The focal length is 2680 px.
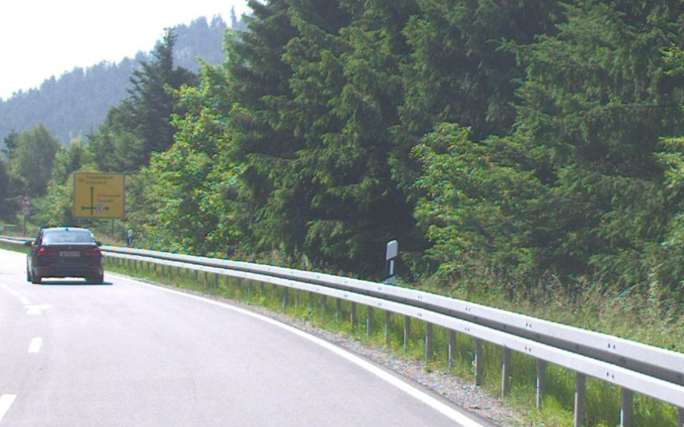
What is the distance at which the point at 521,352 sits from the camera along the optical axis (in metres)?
24.4

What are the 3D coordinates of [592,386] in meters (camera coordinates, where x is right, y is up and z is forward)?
(2.01, -1.38, 21.47)

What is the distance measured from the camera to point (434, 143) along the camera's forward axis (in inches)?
2854

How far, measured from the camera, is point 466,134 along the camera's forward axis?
66312mm

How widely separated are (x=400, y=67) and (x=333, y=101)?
428 cm

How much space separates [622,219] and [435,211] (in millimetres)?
26841

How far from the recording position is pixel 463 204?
67378 millimetres

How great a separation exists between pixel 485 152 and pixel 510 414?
48538mm

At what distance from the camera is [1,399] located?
23.1m

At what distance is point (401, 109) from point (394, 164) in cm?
163

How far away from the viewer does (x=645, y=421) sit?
18.2m

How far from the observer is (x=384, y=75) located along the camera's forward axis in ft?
245

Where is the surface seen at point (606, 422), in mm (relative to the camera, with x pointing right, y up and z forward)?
(1957, -1535, 19800)

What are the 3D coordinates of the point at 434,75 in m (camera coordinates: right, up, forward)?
(2.50, 3.69, 72.24)

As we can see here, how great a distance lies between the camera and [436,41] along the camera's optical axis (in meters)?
74.0

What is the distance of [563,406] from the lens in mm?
21594
